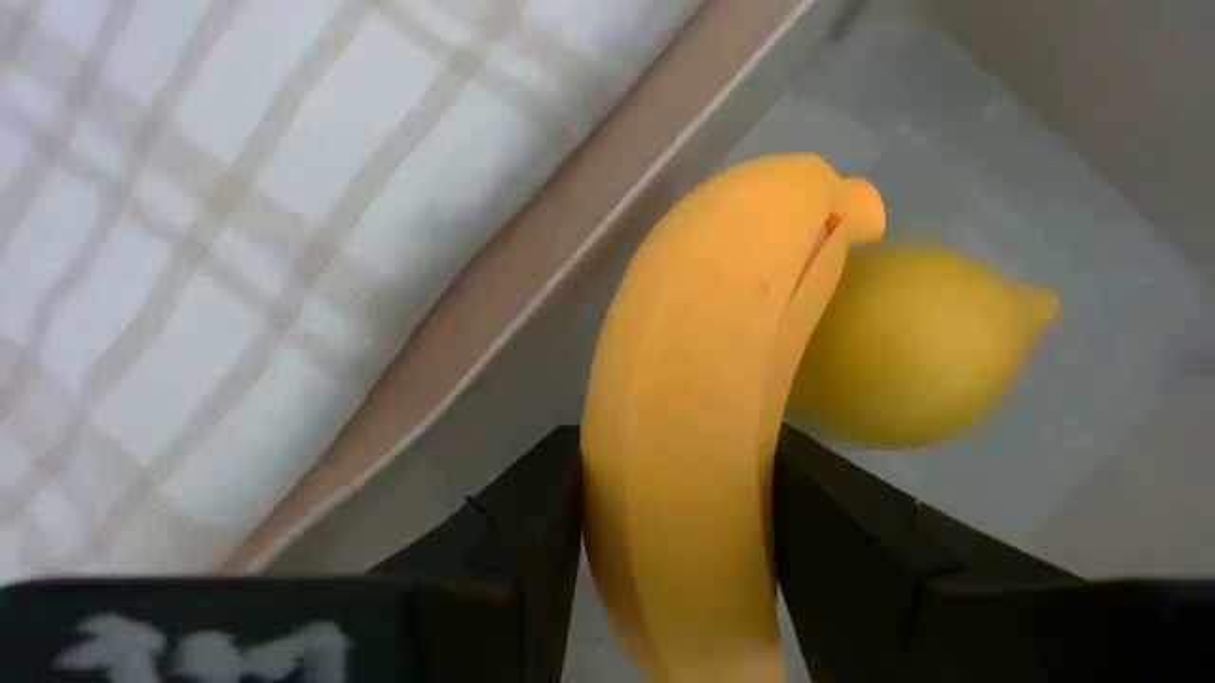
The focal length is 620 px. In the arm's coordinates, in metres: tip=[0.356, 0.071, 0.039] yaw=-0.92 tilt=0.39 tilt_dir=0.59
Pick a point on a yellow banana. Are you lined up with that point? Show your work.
Yellow banana: pixel (703, 397)
Going straight down, the gripper lands at: (669, 446)
Gap right in the picture ≈ 0.001 m
Gap up in the picture ≈ 0.010 m
Picture right, in the arm's axes = (cos(yaw), sin(yaw)) = (cos(-0.92), sin(-0.92)) = (0.606, -0.796)
Picture up, in the arm's axes = (-sin(yaw), cos(yaw)) = (0.796, 0.606)
Move = gap right × picture right + gap up × picture up = 0.001 × (0.606, -0.796) + 0.010 × (0.796, 0.606) = (0.009, 0.005) m
New position = tip + move = (0.356, 0.071) + (0.009, 0.005) = (0.365, 0.076) m
Distance to move = √(0.009² + 0.005²) = 0.010 m
Lined up (within 0.02 m)? 0.010 < 0.02, so yes
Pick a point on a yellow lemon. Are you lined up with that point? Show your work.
Yellow lemon: pixel (912, 342)
Going straight down, the gripper lands at: (669, 446)
Gap right in the picture ≈ 0.042 m
Gap up in the picture ≈ 0.018 m
Picture right, in the arm's axes = (cos(yaw), sin(yaw)) = (cos(-0.92), sin(-0.92)) = (0.606, -0.796)
Picture up, in the arm's axes = (-sin(yaw), cos(yaw)) = (0.796, 0.606)
Move = gap right × picture right + gap up × picture up = 0.042 × (0.606, -0.796) + 0.018 × (0.796, 0.606) = (0.040, -0.023) m
New position = tip + move = (0.356, 0.071) + (0.040, -0.023) = (0.396, 0.048) m
Distance to move = √(0.040² + (-0.023)²) = 0.046 m
Lined up (within 0.02 m)? 0.046 ≥ 0.02, so no
